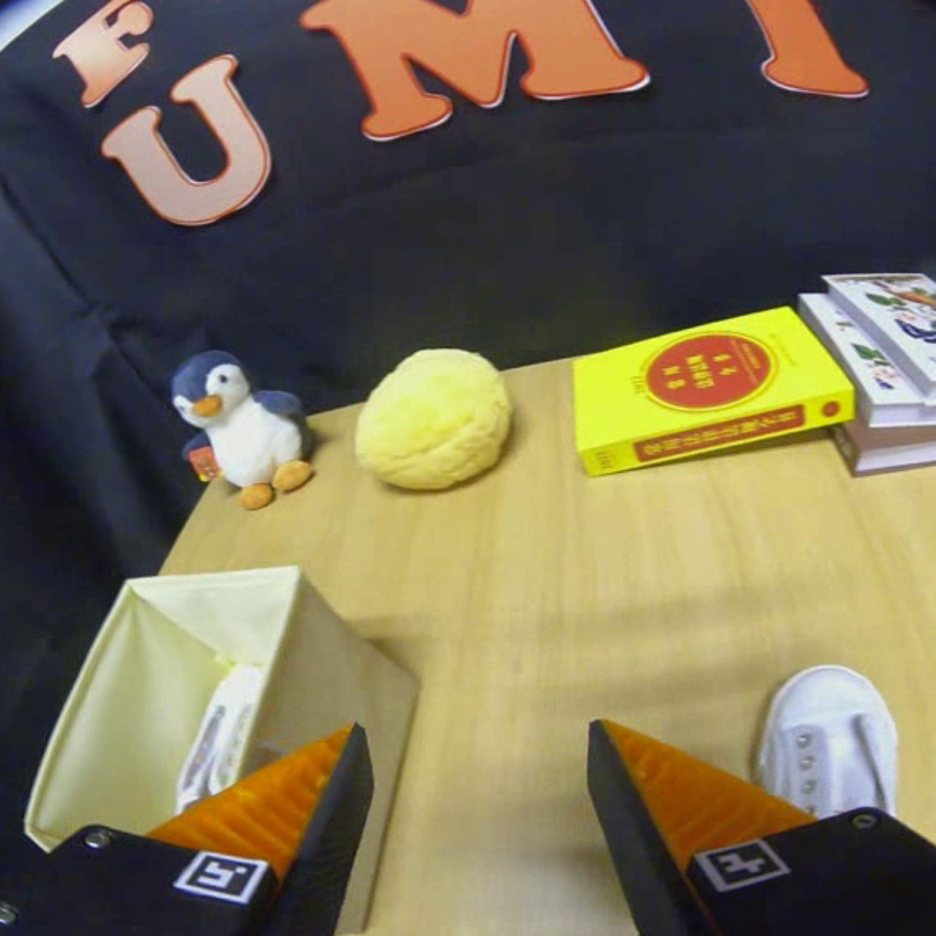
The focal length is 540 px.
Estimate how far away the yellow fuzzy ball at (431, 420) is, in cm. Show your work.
True size ≈ 15.2 cm
Opposite edges: (357, 420), (511, 420)
Size in the image = 511 - 357 = 154 px
Distance = focal length · true size / size in the image = 540 · 15.2 / 154 = 53.3 cm
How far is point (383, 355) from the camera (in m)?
0.805
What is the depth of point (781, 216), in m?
0.466
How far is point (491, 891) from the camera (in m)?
0.262
